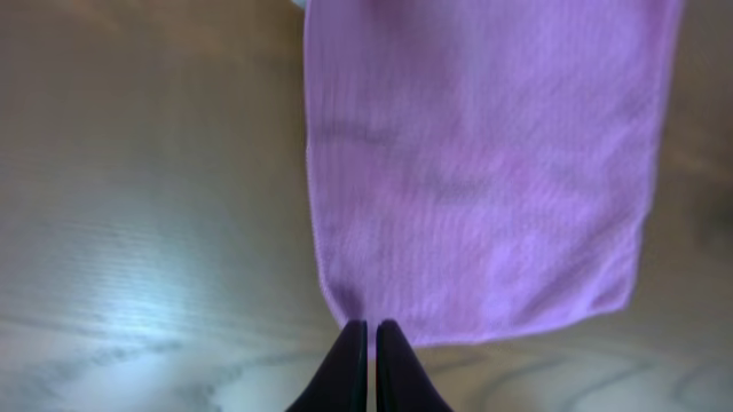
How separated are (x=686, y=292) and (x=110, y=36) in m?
0.528

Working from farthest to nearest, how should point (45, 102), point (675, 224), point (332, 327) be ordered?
point (675, 224) → point (332, 327) → point (45, 102)

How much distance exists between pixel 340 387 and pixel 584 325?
34.9 centimetres

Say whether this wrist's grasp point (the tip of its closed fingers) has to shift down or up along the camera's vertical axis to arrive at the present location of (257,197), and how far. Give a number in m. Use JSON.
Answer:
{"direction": "up", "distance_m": 0.040}

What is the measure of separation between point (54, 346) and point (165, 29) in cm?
19.2

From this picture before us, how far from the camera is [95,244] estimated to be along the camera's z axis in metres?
0.211

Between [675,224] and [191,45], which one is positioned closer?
[191,45]

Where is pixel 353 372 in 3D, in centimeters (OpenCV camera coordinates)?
(-0.3, 2.9, 6.6)

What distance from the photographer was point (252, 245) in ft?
0.782

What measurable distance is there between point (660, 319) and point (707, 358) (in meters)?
0.093

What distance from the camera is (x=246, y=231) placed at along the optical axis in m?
0.236

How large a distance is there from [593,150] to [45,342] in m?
0.411

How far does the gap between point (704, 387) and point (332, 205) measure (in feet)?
1.501

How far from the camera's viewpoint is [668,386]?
380 mm

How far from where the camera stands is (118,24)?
204 millimetres

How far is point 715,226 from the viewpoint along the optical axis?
1.235 ft

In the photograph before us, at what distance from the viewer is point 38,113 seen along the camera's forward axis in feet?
0.646

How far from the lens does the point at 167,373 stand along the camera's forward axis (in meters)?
0.231

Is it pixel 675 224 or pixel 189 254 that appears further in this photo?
pixel 675 224

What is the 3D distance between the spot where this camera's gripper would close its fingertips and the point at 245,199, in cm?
16.3

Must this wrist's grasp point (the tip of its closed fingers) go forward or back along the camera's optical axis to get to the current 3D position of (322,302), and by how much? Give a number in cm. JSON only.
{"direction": "forward", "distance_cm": 16.1}

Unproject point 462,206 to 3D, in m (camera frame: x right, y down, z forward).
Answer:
(0.070, 0.000, 0.281)

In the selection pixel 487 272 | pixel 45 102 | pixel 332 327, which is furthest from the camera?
pixel 487 272

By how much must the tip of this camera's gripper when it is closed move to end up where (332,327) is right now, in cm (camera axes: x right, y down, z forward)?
(-2.5, 5.1, 16.6)

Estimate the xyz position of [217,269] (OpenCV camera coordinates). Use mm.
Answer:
(-96, 39, 233)

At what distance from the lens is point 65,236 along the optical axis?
0.206 meters

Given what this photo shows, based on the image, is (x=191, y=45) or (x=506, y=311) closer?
(x=191, y=45)
